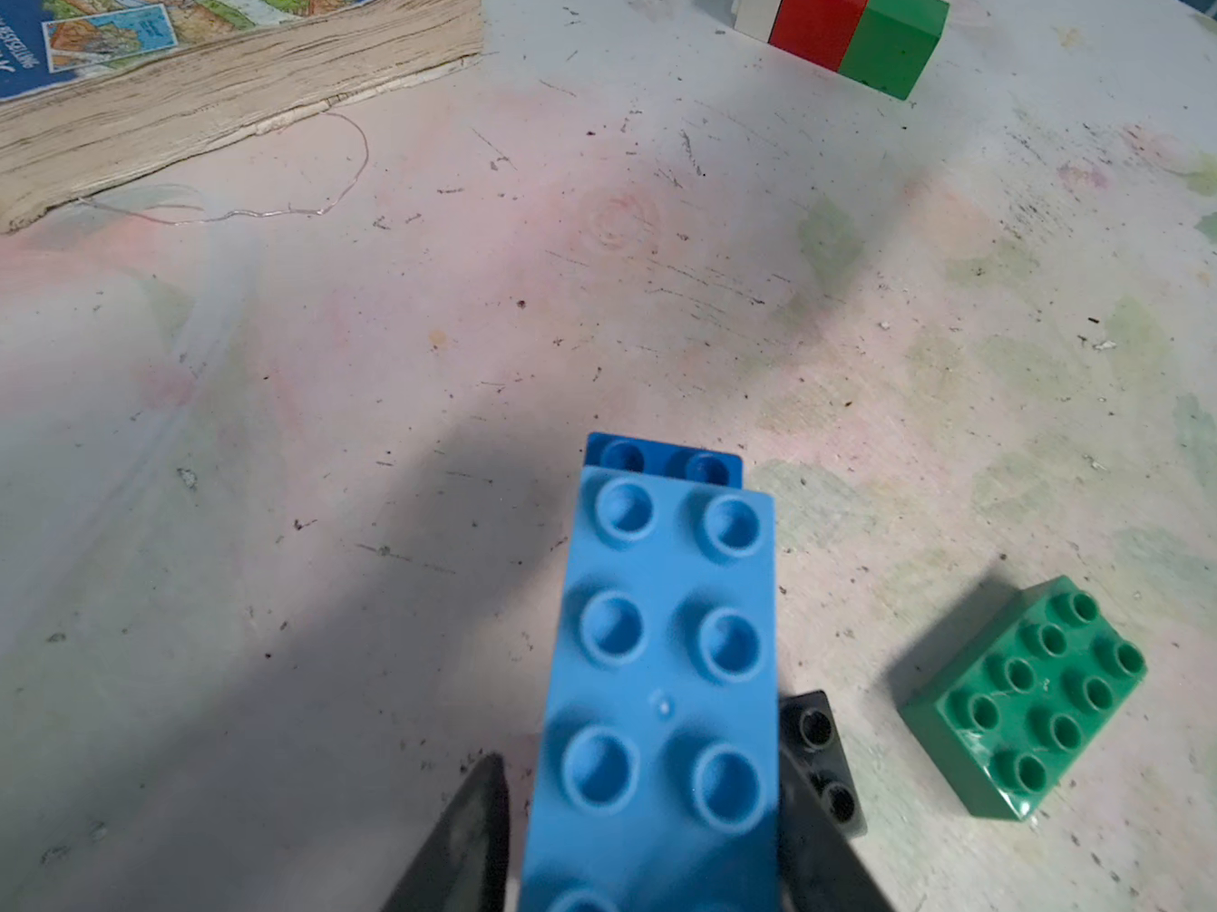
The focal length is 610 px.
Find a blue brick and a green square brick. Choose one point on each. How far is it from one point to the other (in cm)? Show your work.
Blue brick: at (654, 807), depth ≈ 7.3 cm
Green square brick: at (1005, 720), depth ≈ 16.6 cm
Gap across the image ≈ 10.5 cm
Depth gap = 16.6 - 7.3 = 9.3 cm
Straight-line distance = √(gap across the image² + depth gap²) = √(10.5² + 9.3²) = 14.0 cm
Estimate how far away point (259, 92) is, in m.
0.230
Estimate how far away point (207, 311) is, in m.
0.205
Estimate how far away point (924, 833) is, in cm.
16.6
